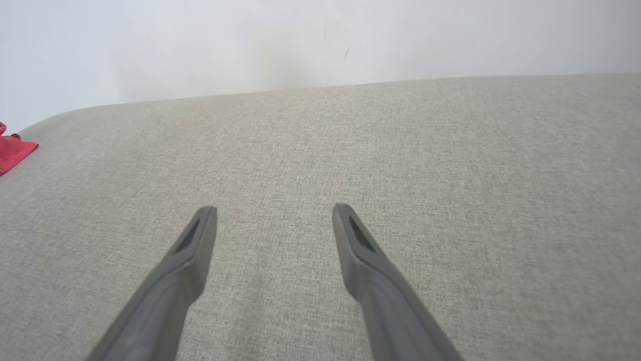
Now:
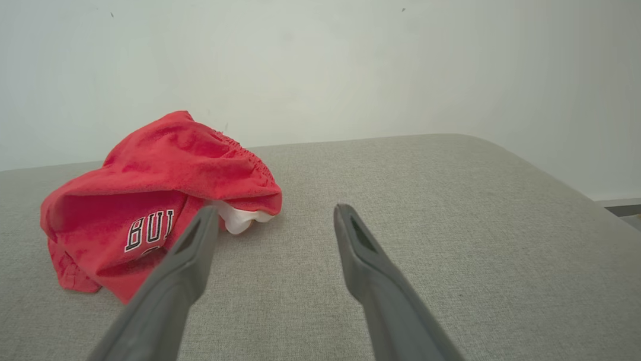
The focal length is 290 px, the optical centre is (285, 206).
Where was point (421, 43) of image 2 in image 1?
out of view
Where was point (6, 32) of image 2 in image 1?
out of view
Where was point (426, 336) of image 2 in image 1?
on the gripper
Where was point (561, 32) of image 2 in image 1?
out of view
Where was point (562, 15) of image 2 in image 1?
out of view
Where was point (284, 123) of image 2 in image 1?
[438, 45]
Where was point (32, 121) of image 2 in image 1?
[122, 48]
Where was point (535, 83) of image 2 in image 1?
out of view
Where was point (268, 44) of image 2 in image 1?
out of view
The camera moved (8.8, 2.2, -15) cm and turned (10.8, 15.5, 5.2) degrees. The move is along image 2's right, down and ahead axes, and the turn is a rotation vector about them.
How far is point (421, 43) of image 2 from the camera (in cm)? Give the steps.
Same point in image 1: out of view, so can't triangulate
Depth ~ 58.8 cm
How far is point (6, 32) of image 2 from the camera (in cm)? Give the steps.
Same point in image 1: out of view, so can't triangulate
Depth ~ 59.2 cm
